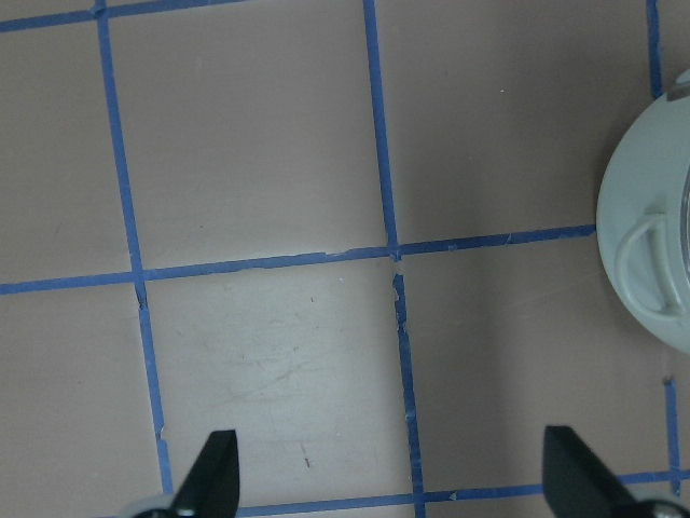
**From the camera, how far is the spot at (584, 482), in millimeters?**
I'd estimate 118 millimeters.

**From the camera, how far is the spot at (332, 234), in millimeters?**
I'd estimate 463 millimeters.

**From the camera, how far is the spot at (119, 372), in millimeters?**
I'd estimate 483 millimeters.

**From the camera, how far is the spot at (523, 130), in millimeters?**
I'd estimate 449 millimeters.

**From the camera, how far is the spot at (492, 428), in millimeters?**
I'd estimate 478 millimeters.

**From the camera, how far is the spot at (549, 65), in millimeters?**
I'd estimate 442 millimeters.

